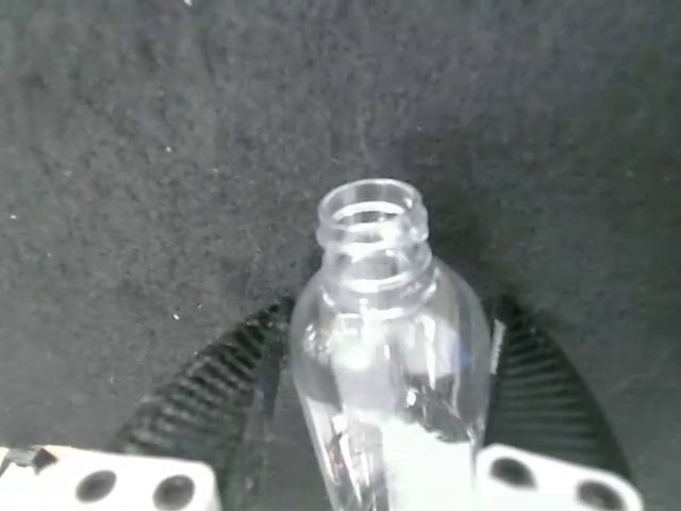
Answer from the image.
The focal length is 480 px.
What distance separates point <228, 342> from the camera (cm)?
11.1 cm.

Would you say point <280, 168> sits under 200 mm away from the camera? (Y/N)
Y.

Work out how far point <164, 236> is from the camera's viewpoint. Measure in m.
0.119 m.

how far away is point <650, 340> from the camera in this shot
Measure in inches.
4.4 in.

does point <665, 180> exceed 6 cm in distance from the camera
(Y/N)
Y.

